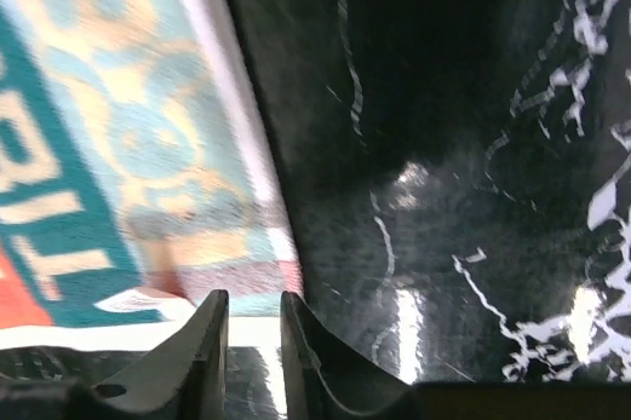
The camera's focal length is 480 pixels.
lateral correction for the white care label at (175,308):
left
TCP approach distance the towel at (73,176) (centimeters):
5.7
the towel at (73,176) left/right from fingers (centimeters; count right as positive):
-7.0
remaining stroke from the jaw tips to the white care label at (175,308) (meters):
0.032
